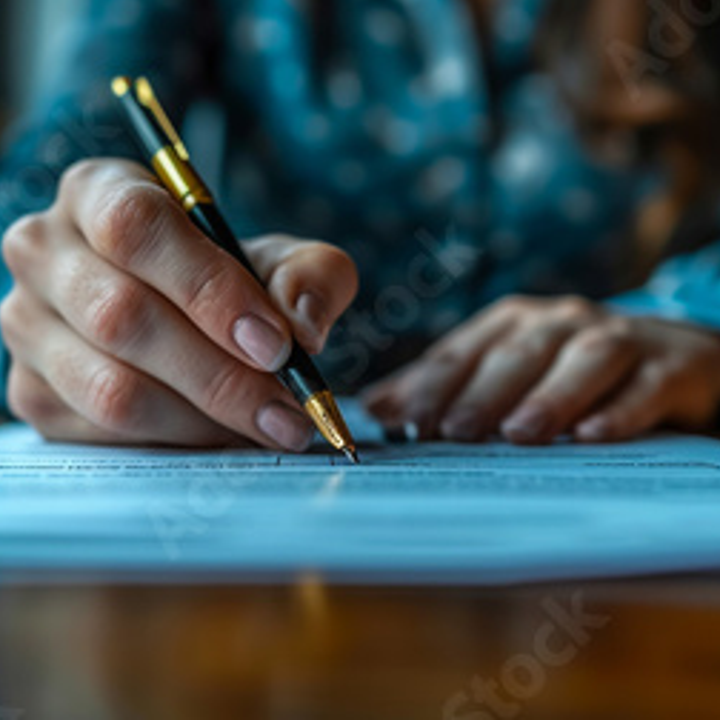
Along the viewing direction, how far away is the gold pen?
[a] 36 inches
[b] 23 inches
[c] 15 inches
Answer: c
